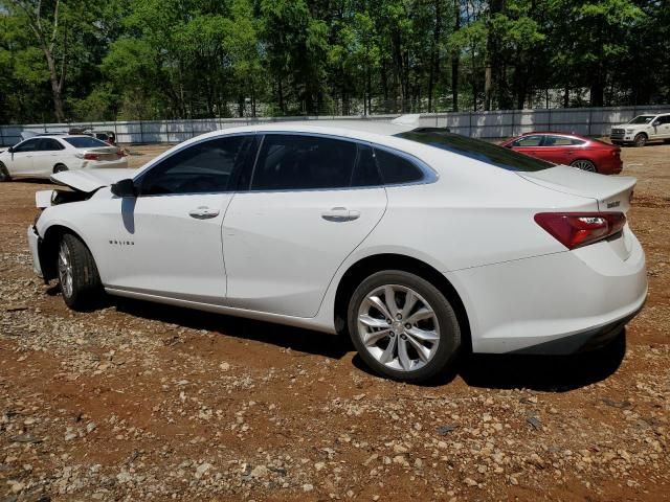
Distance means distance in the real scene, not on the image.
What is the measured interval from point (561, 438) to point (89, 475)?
2.34 meters

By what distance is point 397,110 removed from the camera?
38.7 metres

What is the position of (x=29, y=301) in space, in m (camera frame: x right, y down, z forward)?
(-2.89, 0.48, 5.34)

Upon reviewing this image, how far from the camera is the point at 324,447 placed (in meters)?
2.89

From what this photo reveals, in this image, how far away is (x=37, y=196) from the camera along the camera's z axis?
17.4 ft

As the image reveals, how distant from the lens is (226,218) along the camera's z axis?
3.80m

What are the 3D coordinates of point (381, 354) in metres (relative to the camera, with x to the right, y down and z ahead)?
(0.29, 0.64, 3.48)

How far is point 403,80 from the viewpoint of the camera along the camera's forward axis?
46375 mm

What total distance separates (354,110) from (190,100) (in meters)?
15.1

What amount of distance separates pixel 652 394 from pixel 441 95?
156ft

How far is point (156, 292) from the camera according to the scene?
14.1ft

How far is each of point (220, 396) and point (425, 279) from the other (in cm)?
143

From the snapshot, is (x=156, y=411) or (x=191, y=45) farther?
(x=191, y=45)

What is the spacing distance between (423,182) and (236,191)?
1323mm

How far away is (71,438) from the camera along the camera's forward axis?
9.91ft

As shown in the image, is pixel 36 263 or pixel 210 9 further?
pixel 210 9

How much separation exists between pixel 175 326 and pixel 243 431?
1.79m

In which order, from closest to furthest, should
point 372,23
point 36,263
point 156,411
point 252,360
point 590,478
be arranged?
point 590,478 < point 156,411 < point 252,360 < point 36,263 < point 372,23

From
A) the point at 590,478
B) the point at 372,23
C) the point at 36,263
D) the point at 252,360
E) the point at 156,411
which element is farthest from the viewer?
the point at 372,23

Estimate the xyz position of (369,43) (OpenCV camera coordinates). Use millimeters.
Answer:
(2514, -15353, 41688)

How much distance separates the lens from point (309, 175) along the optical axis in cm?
364

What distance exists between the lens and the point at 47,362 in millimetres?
3988

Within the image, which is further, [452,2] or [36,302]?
[452,2]
